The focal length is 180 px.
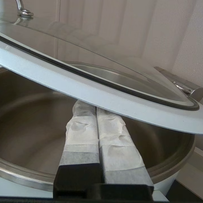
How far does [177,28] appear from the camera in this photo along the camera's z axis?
0.371 metres

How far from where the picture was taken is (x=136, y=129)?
33.4cm

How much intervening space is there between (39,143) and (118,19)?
35.3 cm

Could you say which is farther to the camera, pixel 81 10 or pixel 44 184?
pixel 81 10

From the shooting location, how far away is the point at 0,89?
0.314 metres

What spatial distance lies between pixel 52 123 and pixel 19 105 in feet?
0.256

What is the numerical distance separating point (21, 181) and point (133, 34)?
40.2 cm

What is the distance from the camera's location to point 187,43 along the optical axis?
1.186 ft

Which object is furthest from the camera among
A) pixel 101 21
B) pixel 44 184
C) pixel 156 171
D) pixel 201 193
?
pixel 101 21

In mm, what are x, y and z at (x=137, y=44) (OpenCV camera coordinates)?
(82, -132, 435)

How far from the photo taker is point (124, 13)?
0.448 metres

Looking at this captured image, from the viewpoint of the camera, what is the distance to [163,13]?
38.4 centimetres

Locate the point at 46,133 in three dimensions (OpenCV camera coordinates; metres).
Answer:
(-0.108, 0.062, 0.343)

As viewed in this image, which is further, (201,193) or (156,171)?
(201,193)

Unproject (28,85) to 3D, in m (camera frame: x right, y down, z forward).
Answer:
(-0.152, -0.034, 0.361)

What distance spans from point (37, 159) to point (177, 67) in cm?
31.7

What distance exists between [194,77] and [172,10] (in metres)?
0.138

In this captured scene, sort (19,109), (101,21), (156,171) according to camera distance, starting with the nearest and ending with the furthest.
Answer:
(156,171) → (19,109) → (101,21)

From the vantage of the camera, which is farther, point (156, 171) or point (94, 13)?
point (94, 13)

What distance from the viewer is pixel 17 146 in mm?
295

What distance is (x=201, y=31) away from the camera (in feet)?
1.127

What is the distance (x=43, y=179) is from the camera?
0.426ft

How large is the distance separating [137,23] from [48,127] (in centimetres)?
30.8
